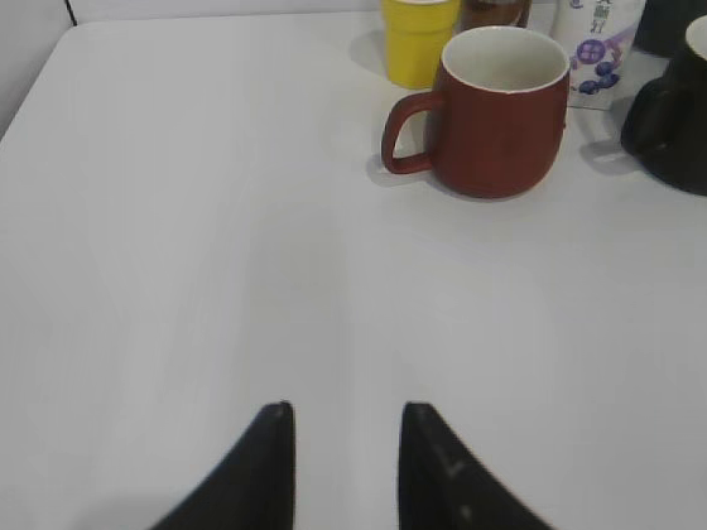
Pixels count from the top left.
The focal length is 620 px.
After trading the spots of the handle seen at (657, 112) and the yellow paper cup seen at (419, 24), which way would the yellow paper cup seen at (419, 24) have moved in the picture, left or right?
=> right
Sweeping a ruler's edge bottom-to-top across the picture, which object does it meet first, the yellow paper cup seen at (419, 24) or the red cup seen at (495, 106)?
=> the red cup
If a scanner read the photo column by column starting from the left, which would it reach first: the bottle seen at (596, 30) or the yellow paper cup seen at (419, 24)?
=> the yellow paper cup
Picture this frame reflected across its horizontal center line. On which side of the handle, right or left, does the red cup seen at (495, 106) land?
=> left
After turning this image 90 degrees to the right, is the bottle seen at (596, 30) in the top or bottom half?
=> bottom
